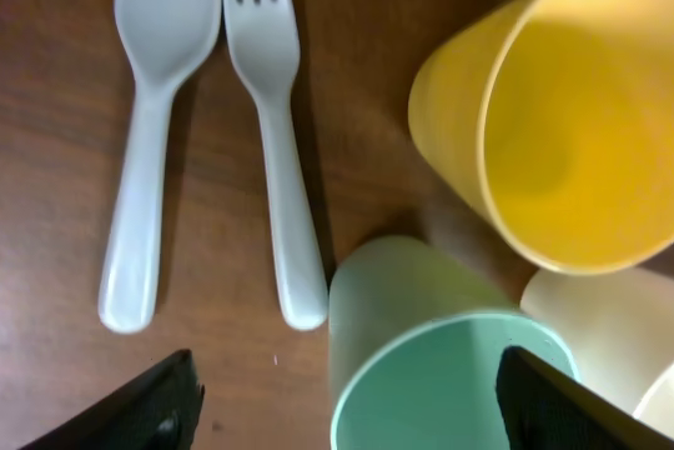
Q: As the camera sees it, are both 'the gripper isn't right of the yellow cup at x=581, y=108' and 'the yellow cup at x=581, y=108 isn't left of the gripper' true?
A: yes
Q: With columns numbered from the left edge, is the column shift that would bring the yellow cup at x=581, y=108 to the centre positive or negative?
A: negative
